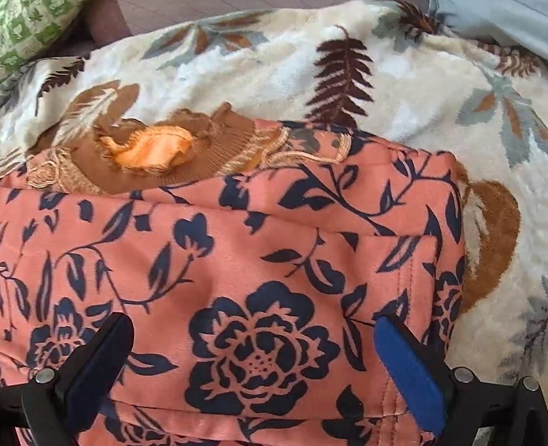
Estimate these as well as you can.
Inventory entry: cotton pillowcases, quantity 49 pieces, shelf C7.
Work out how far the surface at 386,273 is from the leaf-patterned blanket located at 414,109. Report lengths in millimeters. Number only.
154
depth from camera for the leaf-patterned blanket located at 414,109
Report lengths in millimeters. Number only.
209
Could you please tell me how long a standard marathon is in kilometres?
About 42.2 kilometres
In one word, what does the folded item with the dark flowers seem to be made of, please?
Fabric
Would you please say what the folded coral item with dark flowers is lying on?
It is lying on a cream blanket with a leaf pattern.
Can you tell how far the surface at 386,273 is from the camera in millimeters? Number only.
139
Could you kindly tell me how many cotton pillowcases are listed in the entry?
49 pieces
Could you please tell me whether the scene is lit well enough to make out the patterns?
Yes, the lighting is bright enough to see the patterns clearly.
